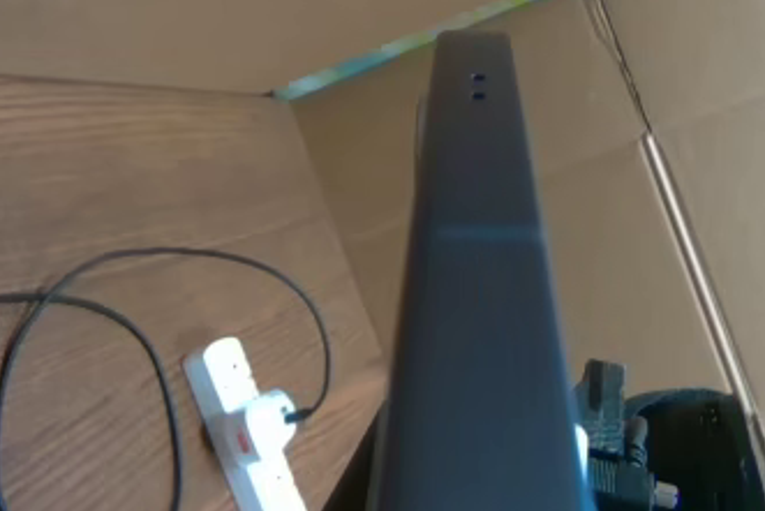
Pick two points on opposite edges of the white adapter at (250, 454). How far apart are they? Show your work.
Physical size: about 6.1 cm
Edge pixels: (223, 465), (290, 439)
Size in the image = sqrt((290 - 223)^2 + (465 - 439)^2) = 72 px
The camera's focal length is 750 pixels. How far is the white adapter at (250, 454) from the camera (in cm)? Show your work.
Depth = focal length * physical size / size in the image = 750 * 6.1 / 72 = 63.5 cm
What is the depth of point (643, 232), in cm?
95.6
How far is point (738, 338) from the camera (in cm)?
93.9
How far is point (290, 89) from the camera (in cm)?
102.9
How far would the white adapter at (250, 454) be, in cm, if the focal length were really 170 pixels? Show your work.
Depth = focal length * physical size / size in the image = 170 * 6.1 / 72 = 14.4 cm
